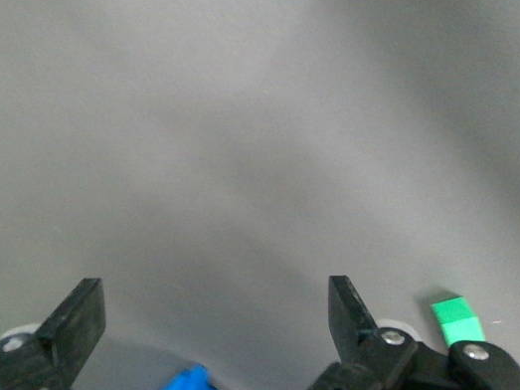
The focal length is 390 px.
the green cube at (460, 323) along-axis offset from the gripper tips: 26.6 centimetres
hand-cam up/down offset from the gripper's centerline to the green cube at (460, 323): 15.6 centimetres down
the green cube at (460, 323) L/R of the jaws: Right
